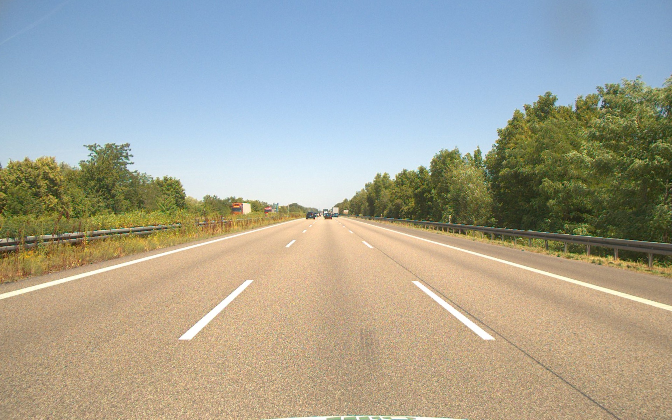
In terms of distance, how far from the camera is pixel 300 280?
41.8 ft

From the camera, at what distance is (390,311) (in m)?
8.94

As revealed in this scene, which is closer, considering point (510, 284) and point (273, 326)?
point (273, 326)

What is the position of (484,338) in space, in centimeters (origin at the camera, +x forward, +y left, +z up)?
(703, -179, -157)

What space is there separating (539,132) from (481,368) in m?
31.6

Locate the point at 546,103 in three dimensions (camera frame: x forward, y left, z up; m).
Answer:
(43.06, -15.62, 7.49)

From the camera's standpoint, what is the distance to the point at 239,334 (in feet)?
23.6

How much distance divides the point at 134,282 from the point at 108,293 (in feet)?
5.86

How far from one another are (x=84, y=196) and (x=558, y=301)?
80.7 m

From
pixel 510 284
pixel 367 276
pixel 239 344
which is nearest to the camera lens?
pixel 239 344

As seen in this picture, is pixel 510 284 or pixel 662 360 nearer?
pixel 662 360

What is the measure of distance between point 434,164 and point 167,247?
122 ft

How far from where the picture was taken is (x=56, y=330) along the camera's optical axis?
732 cm

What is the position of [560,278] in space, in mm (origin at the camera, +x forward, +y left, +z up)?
(14125, -5480, -1702)

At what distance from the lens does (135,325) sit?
7630 mm

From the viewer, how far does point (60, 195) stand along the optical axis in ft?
226

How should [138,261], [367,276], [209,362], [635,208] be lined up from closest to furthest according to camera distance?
[209,362] < [367,276] < [138,261] < [635,208]

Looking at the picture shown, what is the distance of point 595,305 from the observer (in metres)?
9.79

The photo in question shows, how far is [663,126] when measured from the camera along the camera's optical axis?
2054 centimetres

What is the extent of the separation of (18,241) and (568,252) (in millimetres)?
19441

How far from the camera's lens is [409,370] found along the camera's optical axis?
219 inches

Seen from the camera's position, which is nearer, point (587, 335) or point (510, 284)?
point (587, 335)

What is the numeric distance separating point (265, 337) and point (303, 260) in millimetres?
11359
